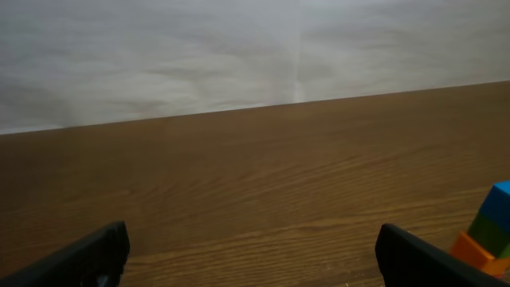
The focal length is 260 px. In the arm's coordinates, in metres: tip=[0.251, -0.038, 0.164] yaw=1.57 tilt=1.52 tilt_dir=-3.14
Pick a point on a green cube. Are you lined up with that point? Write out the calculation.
Green cube: pixel (486, 231)
Going straight down, the gripper lands: below the image
Gap right in the image ≈ 0.189 m
Gap up in the image ≈ 0.095 m
Image right, in the arm's axes = (cos(yaw), sin(yaw)) = (cos(1.57), sin(1.57)) = (0.001, 1.000)
Image up, in the arm's axes = (-sin(yaw), cos(yaw)) = (-1.000, 0.001)
Move = gap right × image right + gap up × image up = 0.189 × (0.001, 1.000) + 0.095 × (-1.000, 0.001) = (-0.095, 0.189) m
New position = tip + move = (0.251, -0.038) + (-0.095, 0.189) = (0.156, 0.151) m
Distance to move = √((-0.095)² + 0.189²) = 0.212 m
Lined up (within 0.02 m)? 0.212 ≥ 0.02, so no
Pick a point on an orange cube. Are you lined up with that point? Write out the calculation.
Orange cube: pixel (468, 251)
Going straight down, the gripper lands: below the image
Gap right in the image ≈ 0.186 m
Gap up in the image ≈ 0.097 m
Image right, in the arm's axes = (cos(yaw), sin(yaw)) = (cos(1.57), sin(1.57)) = (0.001, 1.000)
Image up, in the arm's axes = (-sin(yaw), cos(yaw)) = (-1.000, 0.001)
Move = gap right × image right + gap up × image up = 0.186 × (0.001, 1.000) + 0.097 × (-1.000, 0.001) = (-0.097, 0.186) m
New position = tip + move = (0.251, -0.038) + (-0.097, 0.186) = (0.154, 0.148) m
Distance to move = √((-0.097)² + 0.186²) = 0.210 m
Lined up (within 0.02 m)? 0.210 ≥ 0.02, so no
